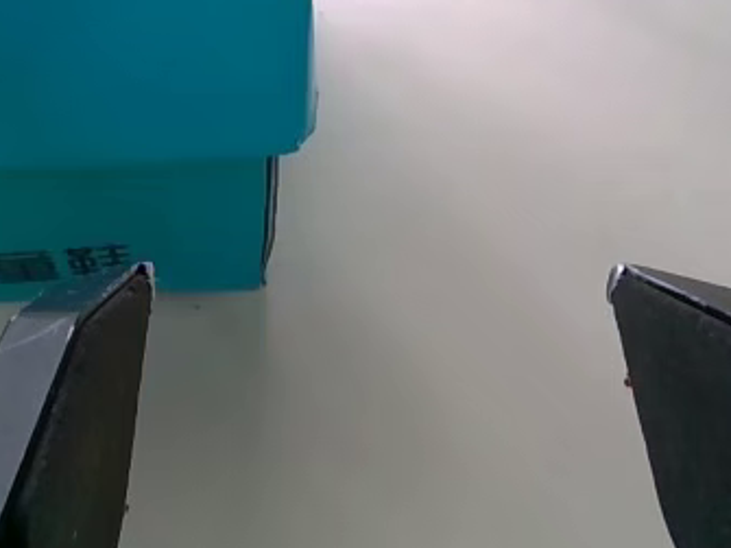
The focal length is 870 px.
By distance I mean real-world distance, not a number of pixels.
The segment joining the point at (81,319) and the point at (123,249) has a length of 7.9 centimetres.
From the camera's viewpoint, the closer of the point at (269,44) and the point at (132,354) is the point at (132,354).
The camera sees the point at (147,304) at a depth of 9.8 centimetres.
